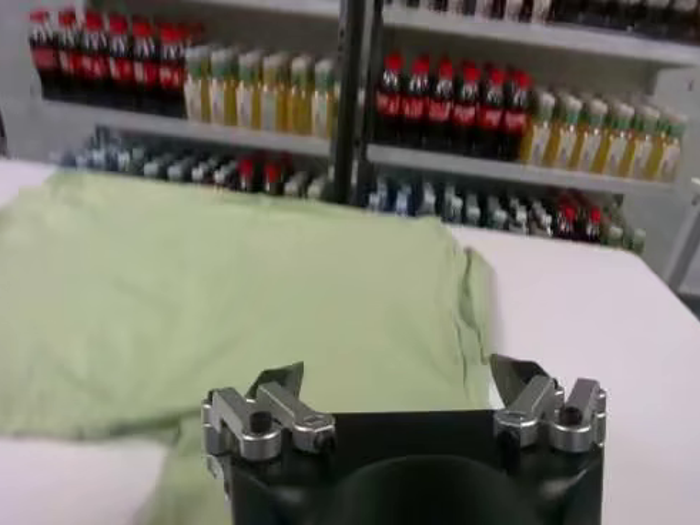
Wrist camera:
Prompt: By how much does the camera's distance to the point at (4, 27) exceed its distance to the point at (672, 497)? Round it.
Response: 118 centimeters

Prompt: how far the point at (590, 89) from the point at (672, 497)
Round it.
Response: 123 centimeters

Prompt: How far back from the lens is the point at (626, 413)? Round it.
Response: 33 centimeters

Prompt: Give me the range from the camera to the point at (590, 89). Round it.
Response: 123 centimeters

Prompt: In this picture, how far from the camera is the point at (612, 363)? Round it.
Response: 37 centimeters

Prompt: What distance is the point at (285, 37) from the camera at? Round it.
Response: 127 centimeters

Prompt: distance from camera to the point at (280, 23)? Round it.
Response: 127 centimeters

